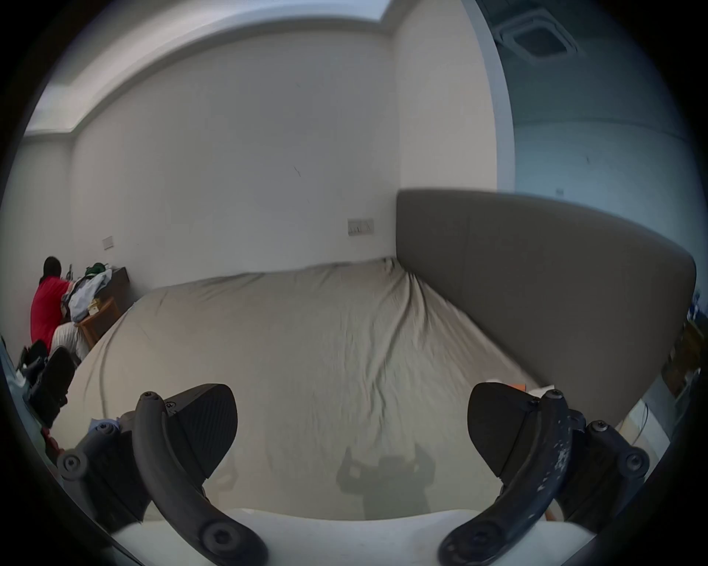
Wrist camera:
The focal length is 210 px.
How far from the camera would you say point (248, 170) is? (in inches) approx. 42.5 in
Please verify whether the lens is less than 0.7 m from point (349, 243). no
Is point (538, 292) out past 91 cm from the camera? no
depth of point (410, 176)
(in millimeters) approx. 1166 mm
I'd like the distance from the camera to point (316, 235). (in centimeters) approx. 134.0 cm
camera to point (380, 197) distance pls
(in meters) approx. 1.320 m
